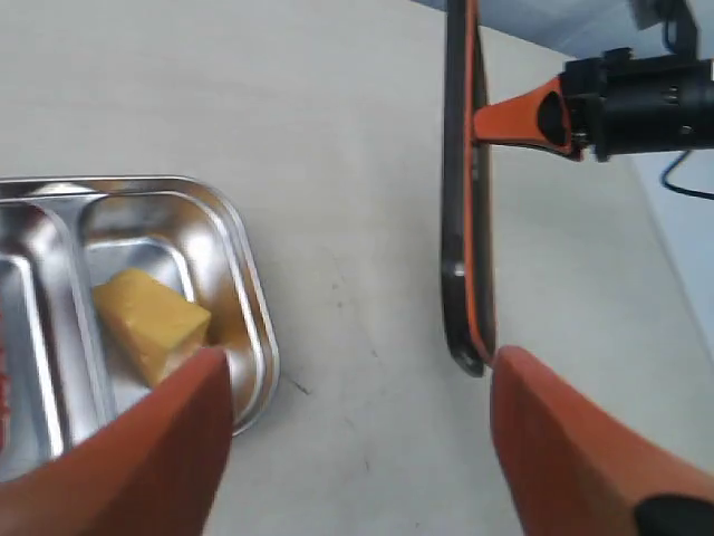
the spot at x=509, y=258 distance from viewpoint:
598 millimetres
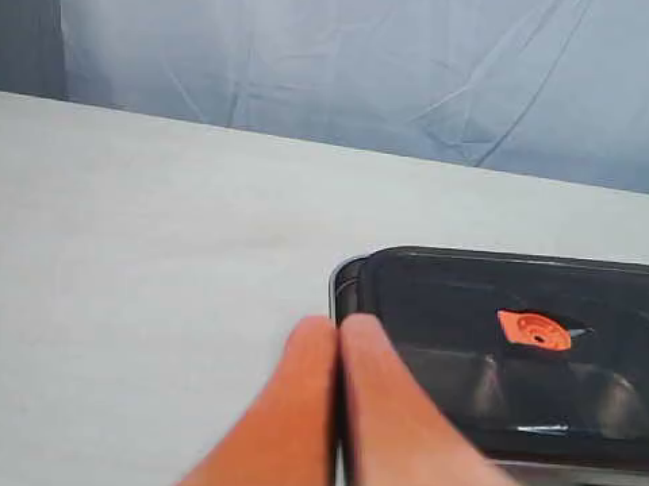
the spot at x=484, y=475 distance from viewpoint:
72 millimetres
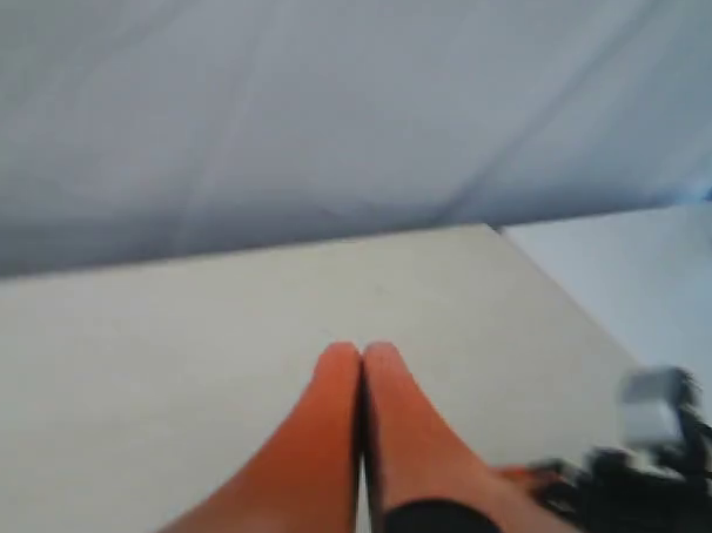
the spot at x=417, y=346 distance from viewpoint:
664 millimetres
